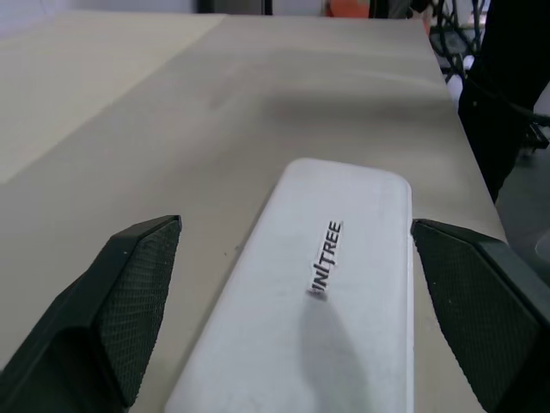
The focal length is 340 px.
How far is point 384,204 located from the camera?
20.7 cm

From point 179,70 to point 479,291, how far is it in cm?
46.9

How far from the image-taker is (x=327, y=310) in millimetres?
143

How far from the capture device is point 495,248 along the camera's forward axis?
73 millimetres

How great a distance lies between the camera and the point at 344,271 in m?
0.16

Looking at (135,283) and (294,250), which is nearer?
(135,283)

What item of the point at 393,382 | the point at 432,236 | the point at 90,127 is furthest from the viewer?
the point at 90,127

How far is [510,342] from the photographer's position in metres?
0.06

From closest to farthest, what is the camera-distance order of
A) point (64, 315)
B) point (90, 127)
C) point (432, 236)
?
point (64, 315) < point (432, 236) < point (90, 127)

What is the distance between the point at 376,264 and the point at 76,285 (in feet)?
0.43

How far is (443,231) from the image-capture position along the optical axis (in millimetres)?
89

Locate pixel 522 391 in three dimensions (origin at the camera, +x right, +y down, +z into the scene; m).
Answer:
(0.045, 0.034, 0.062)

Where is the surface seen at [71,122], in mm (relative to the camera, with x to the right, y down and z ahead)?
(-217, -91, 358)

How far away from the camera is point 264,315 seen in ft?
0.47

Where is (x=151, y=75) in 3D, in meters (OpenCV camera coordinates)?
(-0.164, -0.177, 0.449)

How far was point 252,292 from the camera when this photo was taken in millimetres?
153

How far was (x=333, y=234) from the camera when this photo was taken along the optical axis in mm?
183

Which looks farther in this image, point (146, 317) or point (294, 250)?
point (294, 250)

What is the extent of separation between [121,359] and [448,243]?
3.06 inches

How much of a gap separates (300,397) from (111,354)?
0.264 feet

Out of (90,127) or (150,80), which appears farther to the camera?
(150,80)

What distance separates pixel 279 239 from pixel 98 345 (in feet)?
0.42

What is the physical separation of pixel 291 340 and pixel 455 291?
73 mm
